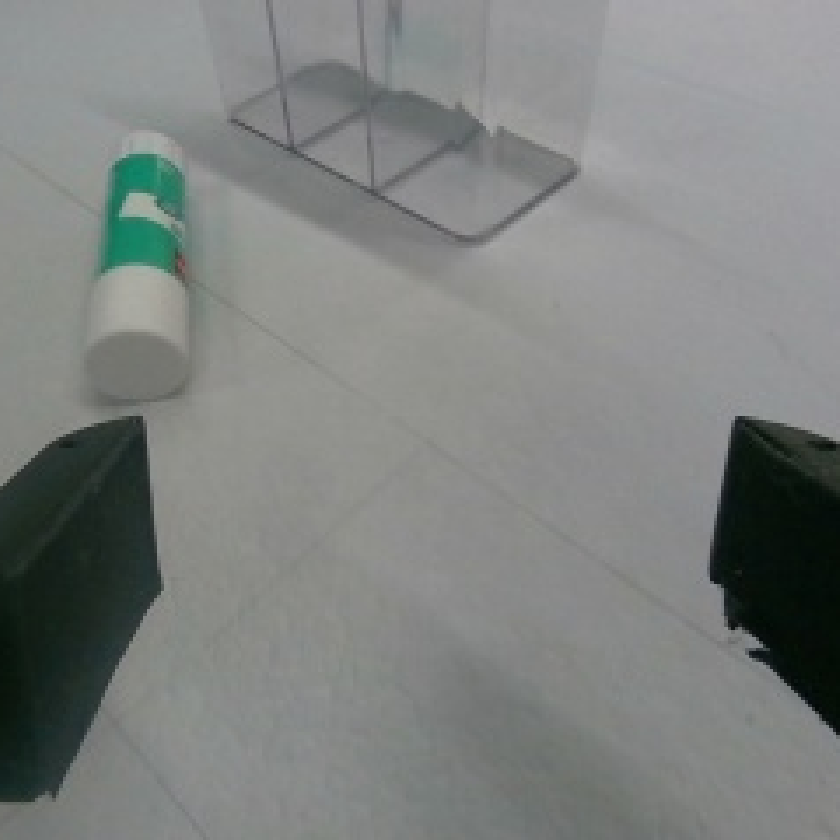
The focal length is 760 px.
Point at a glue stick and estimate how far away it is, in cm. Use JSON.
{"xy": [138, 295], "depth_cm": 19.1}
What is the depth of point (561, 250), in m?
0.230
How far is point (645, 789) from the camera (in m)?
0.136
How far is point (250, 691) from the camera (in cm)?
15.2
